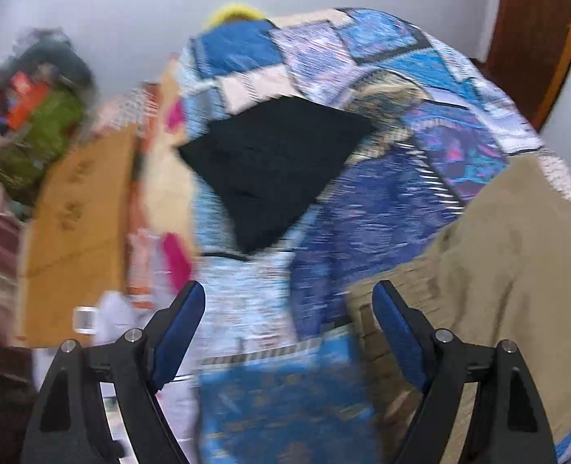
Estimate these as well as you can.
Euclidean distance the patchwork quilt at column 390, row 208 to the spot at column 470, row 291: 12 cm.
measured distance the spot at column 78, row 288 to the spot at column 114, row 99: 71 cm.
